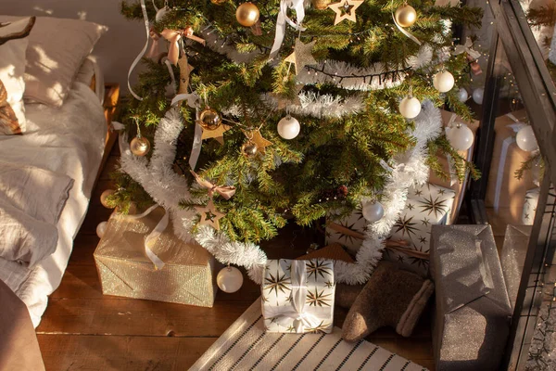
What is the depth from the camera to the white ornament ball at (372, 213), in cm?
172.2
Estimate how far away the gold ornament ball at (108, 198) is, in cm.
197.6
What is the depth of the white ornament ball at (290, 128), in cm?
148.7
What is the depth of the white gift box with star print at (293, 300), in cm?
172.4
